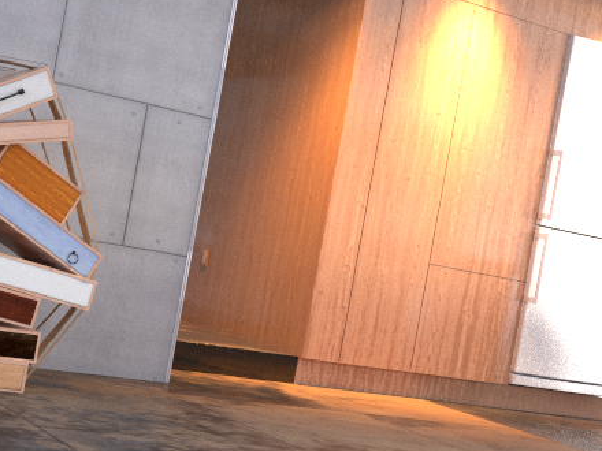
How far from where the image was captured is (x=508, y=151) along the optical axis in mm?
7734

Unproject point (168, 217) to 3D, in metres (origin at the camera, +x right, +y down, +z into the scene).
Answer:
(-0.65, -0.04, 5.93)

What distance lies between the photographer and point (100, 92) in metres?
5.68

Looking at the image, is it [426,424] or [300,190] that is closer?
[426,424]

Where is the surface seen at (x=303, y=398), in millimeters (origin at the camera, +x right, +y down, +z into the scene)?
(8, 913, 6412)

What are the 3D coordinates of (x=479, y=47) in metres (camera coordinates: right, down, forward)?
(1.08, -1.09, 7.54)

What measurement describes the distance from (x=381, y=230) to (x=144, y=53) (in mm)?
2087

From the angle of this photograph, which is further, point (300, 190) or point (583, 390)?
point (583, 390)

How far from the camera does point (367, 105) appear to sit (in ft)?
23.4

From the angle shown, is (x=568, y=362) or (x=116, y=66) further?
(x=568, y=362)

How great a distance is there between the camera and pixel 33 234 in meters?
4.78

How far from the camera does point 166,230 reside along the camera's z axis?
5.92 m

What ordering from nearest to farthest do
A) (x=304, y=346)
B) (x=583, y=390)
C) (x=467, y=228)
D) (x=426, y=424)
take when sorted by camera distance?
(x=426, y=424) < (x=304, y=346) < (x=467, y=228) < (x=583, y=390)

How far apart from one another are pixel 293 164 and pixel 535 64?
5.57 feet

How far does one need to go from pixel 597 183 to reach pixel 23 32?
418cm

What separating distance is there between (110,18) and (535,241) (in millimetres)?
3436

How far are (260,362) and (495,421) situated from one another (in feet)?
4.56

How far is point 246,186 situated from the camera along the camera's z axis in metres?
7.82

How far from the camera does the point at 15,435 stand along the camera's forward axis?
12.7 feet

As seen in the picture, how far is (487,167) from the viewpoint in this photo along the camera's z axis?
766 cm

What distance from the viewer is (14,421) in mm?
4106

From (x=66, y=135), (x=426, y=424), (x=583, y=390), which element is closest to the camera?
(x=66, y=135)

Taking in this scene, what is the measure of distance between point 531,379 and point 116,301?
3.24 m
